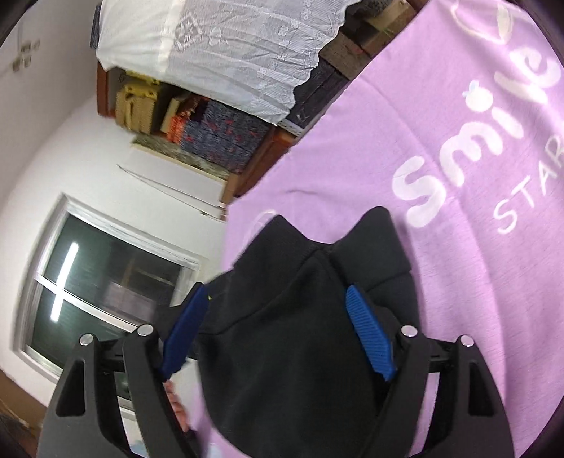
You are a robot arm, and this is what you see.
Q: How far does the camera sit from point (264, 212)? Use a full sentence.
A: The z-distance from the camera to point (264, 212) is 19.4 inches.
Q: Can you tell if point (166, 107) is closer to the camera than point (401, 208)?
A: no
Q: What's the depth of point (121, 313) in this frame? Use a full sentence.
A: Seen from the camera, point (121, 313) lies at a depth of 39.4 inches.
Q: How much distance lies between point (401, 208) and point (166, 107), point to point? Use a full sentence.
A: The 3D distance between point (401, 208) and point (166, 107) comes to 63.3 inches.
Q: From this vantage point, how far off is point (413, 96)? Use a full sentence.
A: Point (413, 96) sits 7.4 inches from the camera.
